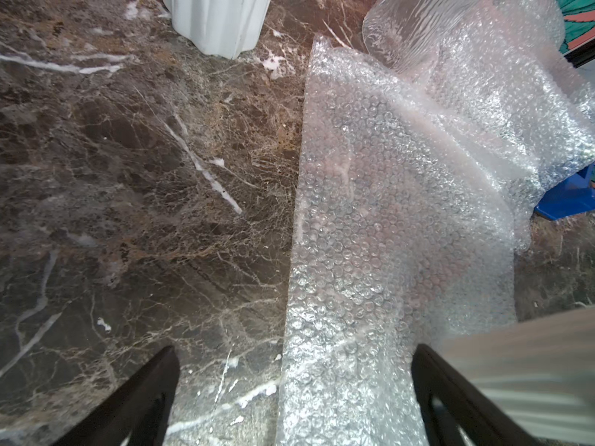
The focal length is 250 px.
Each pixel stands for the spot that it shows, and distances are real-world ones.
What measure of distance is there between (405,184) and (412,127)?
0.076 m

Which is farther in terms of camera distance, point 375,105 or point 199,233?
point 375,105

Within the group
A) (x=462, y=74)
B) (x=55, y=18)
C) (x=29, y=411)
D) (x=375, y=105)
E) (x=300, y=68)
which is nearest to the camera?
(x=29, y=411)

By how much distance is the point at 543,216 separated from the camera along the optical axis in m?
0.402

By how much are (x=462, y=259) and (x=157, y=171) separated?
13.11 inches

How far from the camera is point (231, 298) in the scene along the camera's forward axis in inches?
7.30

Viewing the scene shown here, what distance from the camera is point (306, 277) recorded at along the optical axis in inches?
8.42

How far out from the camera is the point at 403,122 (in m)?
0.303

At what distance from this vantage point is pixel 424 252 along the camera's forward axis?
0.281 m

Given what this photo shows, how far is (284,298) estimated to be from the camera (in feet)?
0.666

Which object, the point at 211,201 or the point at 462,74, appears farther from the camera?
the point at 462,74

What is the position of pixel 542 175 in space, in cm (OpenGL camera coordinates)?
(35.5, 6.5, -36.6)

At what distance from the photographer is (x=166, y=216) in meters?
0.176

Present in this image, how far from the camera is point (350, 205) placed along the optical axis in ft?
0.812

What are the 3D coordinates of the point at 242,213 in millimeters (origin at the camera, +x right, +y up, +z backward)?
(-44, 7, -200)

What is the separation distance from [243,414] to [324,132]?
0.231 meters

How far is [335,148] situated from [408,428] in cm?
25.3

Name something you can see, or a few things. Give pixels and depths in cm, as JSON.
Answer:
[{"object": "flat bubble wrap sheet", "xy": [387, 251], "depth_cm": 25.8}, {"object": "blue tape dispenser", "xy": [568, 197], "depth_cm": 36.3}]
